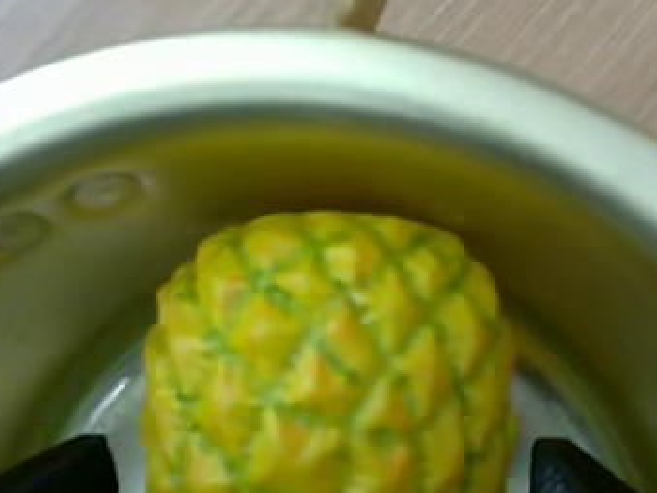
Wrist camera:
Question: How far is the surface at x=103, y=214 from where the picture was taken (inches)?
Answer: 4.4 in

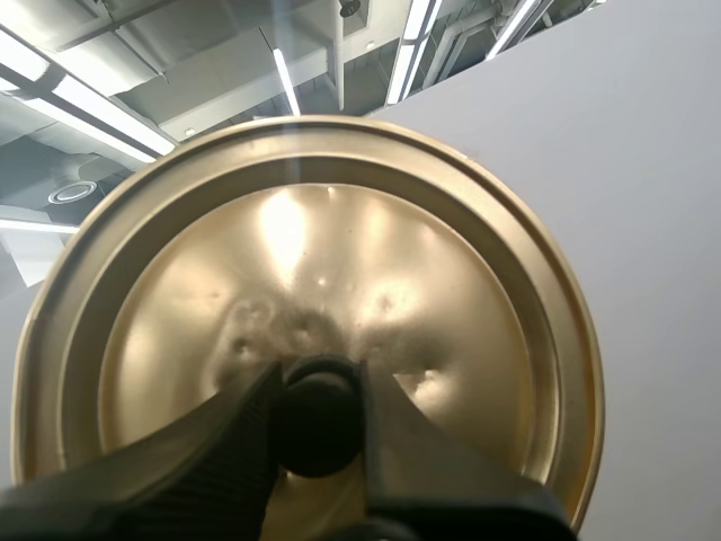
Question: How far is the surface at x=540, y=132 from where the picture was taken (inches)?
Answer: 17.5 in

